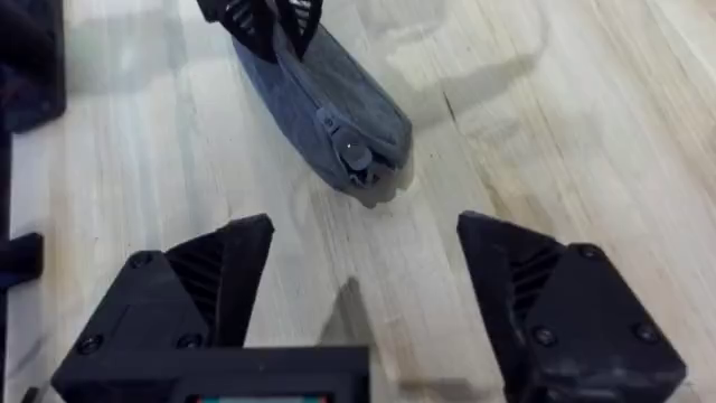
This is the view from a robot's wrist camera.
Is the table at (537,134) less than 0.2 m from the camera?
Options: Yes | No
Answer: No
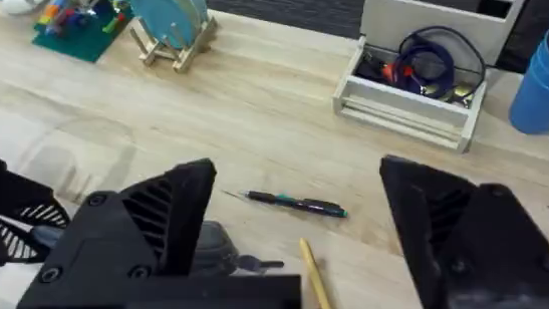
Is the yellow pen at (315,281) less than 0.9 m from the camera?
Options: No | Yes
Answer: Yes
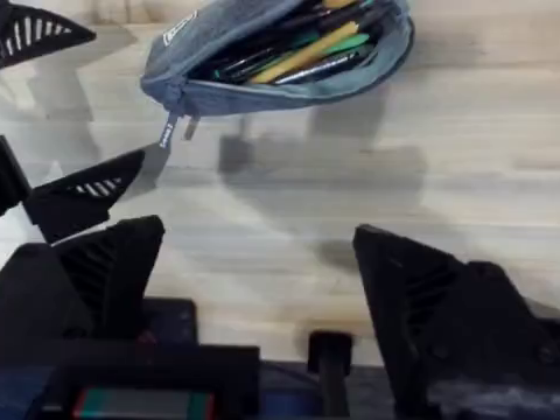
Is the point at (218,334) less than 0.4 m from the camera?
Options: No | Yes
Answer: No
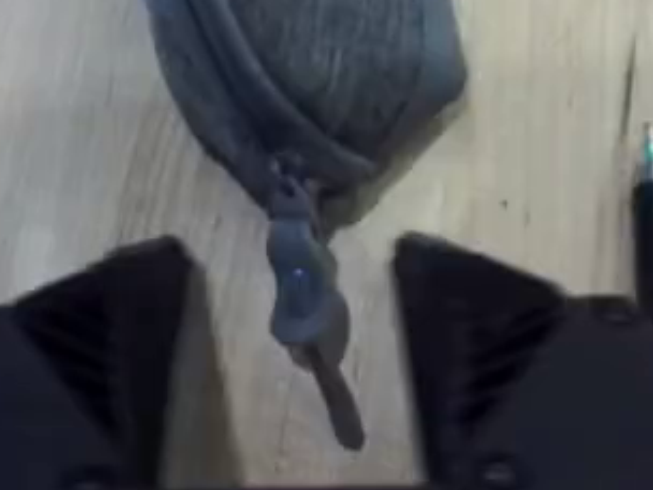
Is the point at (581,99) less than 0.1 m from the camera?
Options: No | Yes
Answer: No
